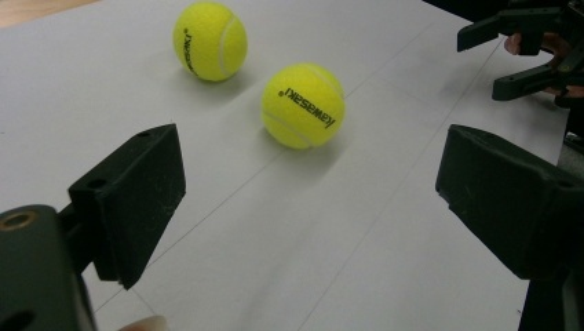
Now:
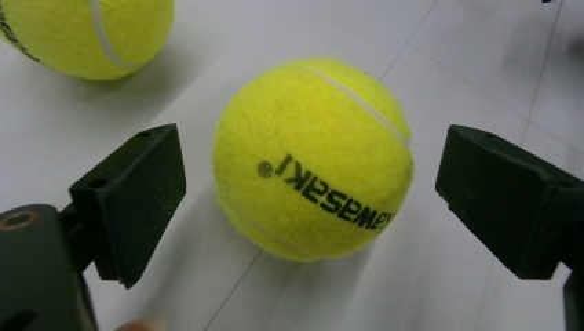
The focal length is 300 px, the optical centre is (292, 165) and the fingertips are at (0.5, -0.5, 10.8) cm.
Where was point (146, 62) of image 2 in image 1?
[233, 73]
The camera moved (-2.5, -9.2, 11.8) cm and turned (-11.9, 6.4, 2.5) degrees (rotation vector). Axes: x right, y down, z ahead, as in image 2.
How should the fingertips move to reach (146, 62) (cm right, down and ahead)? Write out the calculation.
In image 1: (233, 73)
Lens distortion: small
Without the rotation = (233, 73) rotated by (11.9, -6.4, -2.5) degrees = (184, -1)
Shift in y = -1 - 62 = -63 px
Pixels from centre = -1 - 165 = -166 px
Depth = (focal length * move down - pixels from centre * move ahead) / shift = (300 * (-9.2) - (-166) * 11.8) / (-63) = (-2760 - (-1958.8)) / (-63) = -801.2 / (-63) = 12.7 cm
Right of the camera = (x - centre x) * depth / focal length = (146 - 292) * 12.7 / 300 = -6.2 cm
Down from the camera = (y - centre y) * depth / focal length = (62 - 165) * 12.7 / 300 = -4.4 cm
Offset = (right, down, depth) - fingertips = (-6.2, -4.4, 12.7) - (0.5, -0.5, 10.8) = (-6.7, -3.9, 1.9) cm
Would the fingertips close on that exact spot? no
